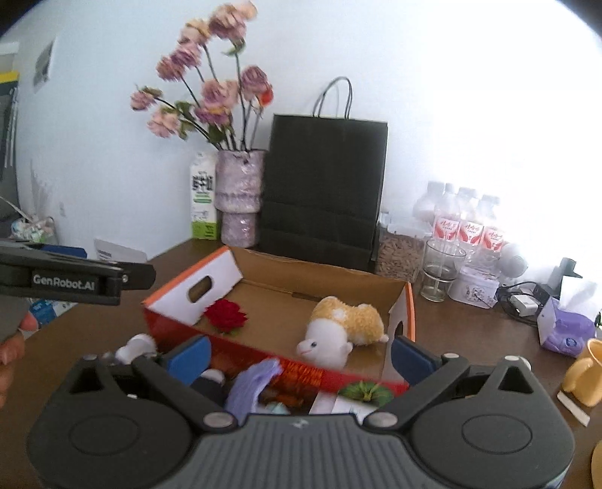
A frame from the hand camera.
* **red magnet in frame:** No.
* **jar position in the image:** (397, 258)
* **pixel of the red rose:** (225, 315)
